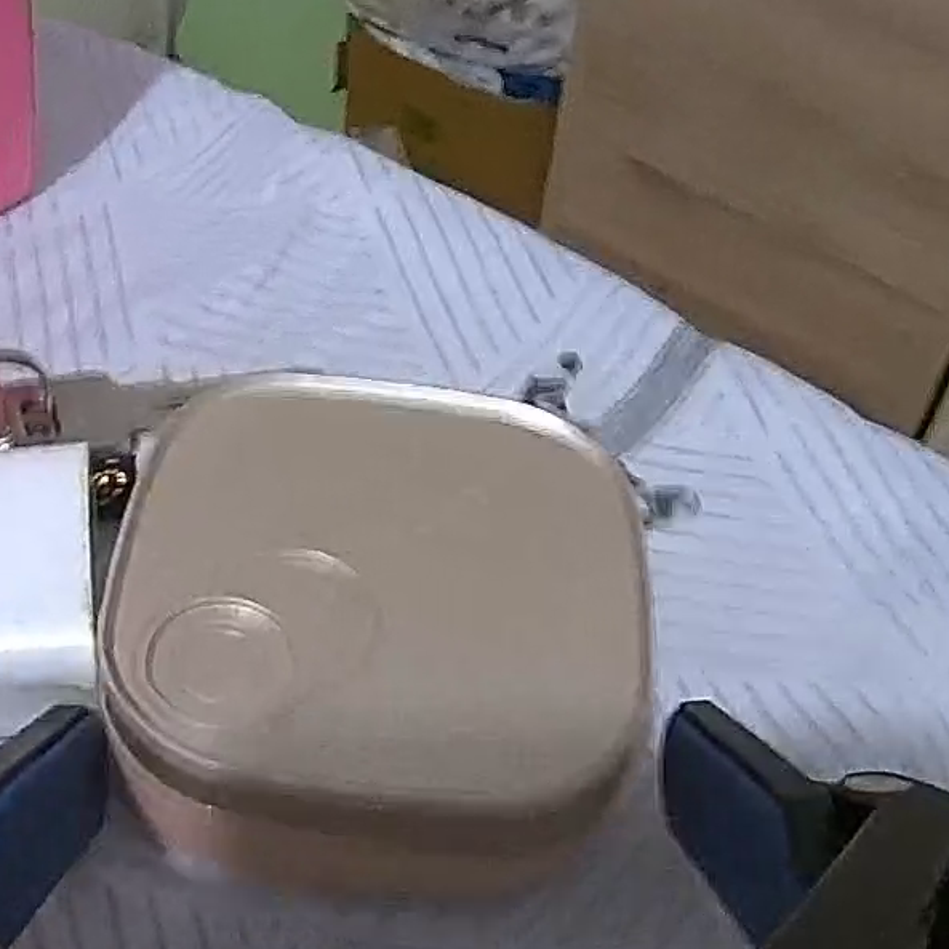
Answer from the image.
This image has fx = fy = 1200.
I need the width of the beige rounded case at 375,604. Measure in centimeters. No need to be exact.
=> roughly 7 centimetres
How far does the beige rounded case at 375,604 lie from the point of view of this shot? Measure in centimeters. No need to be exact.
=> Its depth is about 15 centimetres.
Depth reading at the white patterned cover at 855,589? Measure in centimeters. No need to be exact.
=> Roughly 19 centimetres.
